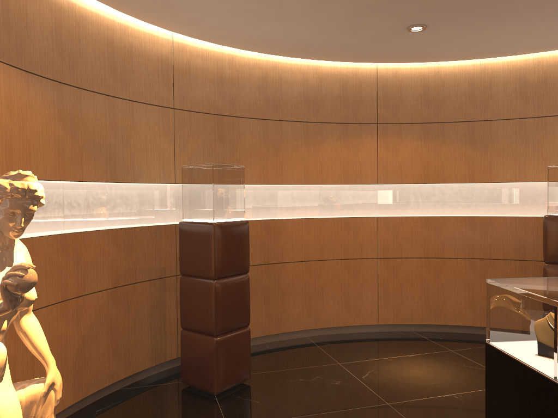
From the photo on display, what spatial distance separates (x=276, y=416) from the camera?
12.4 feet

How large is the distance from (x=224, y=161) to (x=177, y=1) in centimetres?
178

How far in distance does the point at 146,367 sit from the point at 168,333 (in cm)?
37

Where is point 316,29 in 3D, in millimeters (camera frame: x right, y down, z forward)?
(356, -1719, 4611)

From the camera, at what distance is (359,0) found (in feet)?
13.0

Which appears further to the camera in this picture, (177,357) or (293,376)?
(177,357)

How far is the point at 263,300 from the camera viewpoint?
219 inches

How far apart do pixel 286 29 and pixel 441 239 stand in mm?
3136

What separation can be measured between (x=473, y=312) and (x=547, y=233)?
150 cm

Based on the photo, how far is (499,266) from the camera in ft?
19.0

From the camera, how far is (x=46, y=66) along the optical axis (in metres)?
3.52

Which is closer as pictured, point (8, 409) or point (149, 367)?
point (8, 409)

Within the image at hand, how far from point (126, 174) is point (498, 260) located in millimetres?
4351

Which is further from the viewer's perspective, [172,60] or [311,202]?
[311,202]

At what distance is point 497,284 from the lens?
272 cm

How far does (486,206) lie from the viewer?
582 centimetres

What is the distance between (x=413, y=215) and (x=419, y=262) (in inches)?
22.8

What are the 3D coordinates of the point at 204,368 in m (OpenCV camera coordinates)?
(-0.65, 1.38, 4.17)

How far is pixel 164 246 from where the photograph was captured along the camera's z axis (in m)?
4.71

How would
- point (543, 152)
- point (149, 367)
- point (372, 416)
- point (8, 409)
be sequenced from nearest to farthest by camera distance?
point (8, 409), point (372, 416), point (149, 367), point (543, 152)

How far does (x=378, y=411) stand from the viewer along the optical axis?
12.6 ft

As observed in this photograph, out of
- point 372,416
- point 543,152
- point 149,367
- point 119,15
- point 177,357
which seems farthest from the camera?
point 543,152

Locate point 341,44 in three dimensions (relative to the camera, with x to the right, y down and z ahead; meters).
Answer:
(0.66, -1.73, 5.10)
